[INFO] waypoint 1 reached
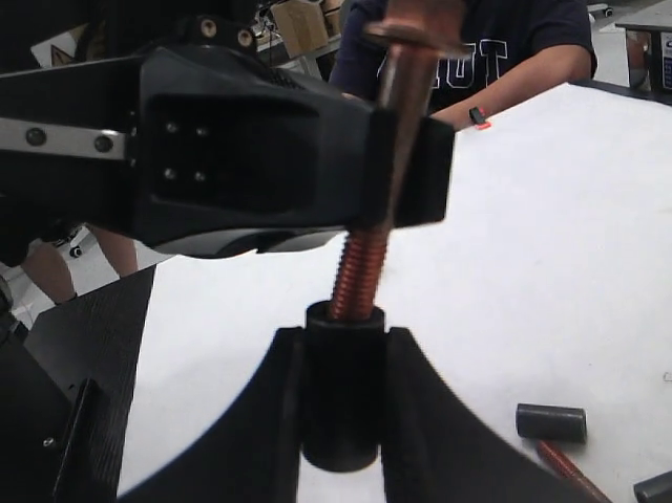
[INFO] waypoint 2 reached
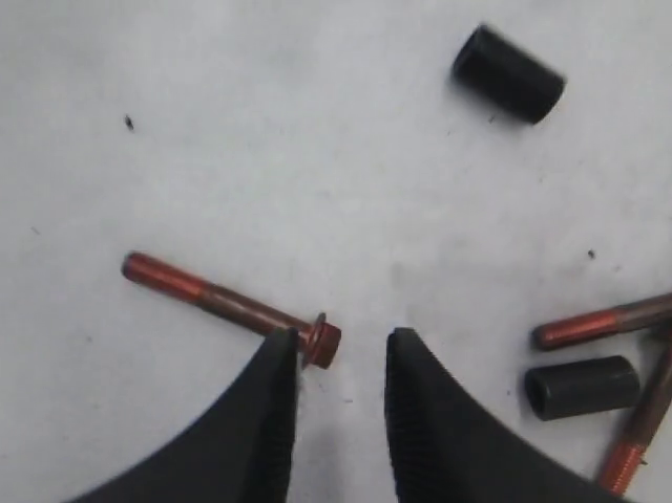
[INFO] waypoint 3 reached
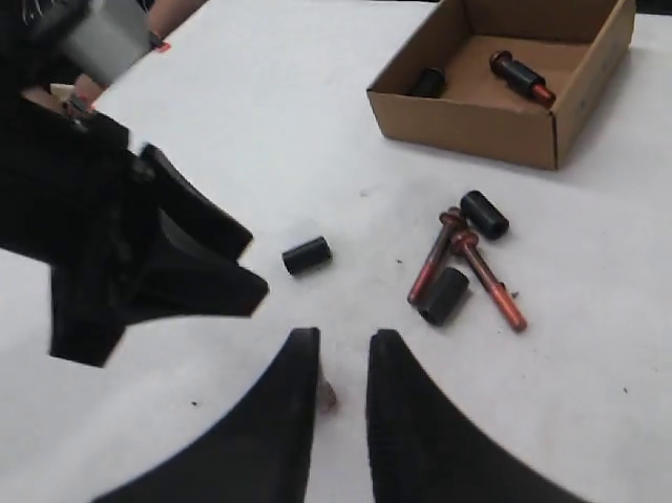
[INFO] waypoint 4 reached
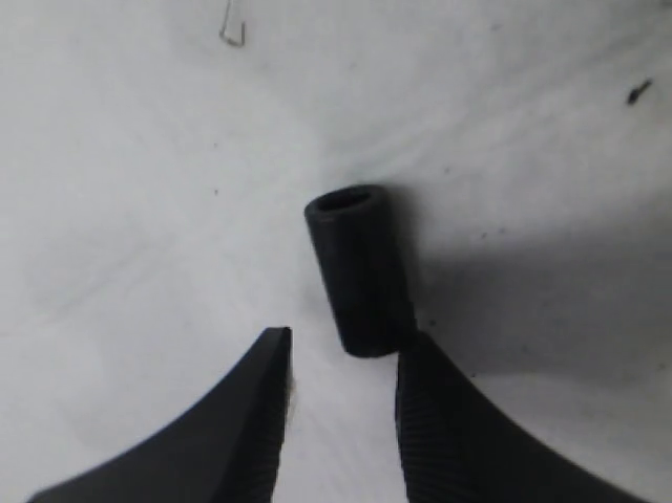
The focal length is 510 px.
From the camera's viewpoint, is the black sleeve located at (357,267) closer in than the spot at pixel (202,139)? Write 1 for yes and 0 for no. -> 1
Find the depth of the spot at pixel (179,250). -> 15.6 centimetres
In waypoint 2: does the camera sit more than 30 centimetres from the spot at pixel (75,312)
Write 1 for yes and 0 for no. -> 0
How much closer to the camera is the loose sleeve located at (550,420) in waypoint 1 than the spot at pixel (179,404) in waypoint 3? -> 8.2 centimetres
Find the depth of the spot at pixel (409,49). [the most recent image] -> 9.6 centimetres
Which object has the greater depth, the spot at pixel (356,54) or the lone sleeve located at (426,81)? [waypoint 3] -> The spot at pixel (356,54)
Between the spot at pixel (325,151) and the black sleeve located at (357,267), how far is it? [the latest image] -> 2.8 centimetres
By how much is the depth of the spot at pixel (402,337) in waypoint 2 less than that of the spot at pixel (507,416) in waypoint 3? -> 17.6 centimetres
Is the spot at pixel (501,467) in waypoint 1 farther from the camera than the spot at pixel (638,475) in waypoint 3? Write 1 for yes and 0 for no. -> 0
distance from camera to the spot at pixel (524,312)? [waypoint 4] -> 10.7 centimetres
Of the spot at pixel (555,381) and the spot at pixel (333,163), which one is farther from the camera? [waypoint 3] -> The spot at pixel (333,163)
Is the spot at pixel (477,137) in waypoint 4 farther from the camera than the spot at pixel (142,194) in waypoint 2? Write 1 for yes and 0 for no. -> 0
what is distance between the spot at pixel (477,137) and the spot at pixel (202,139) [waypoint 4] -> 7.0 centimetres
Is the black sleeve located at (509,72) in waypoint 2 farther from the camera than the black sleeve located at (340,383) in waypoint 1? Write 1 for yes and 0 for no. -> 1
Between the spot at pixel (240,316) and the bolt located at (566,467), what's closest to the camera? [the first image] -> The bolt located at (566,467)
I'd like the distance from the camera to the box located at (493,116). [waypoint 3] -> 36.1 centimetres
